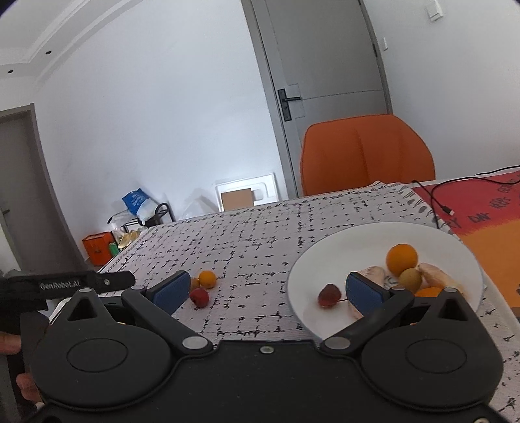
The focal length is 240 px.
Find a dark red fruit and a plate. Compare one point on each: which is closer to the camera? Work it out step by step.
Dark red fruit: at (329, 295), depth ≈ 22.6 cm
Plate: at (356, 249), depth ≈ 29.1 cm
Compare the depths: 22.6 < 29.1
Answer: dark red fruit
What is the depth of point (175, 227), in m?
0.584
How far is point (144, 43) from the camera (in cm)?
143.2
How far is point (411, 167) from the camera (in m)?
0.696
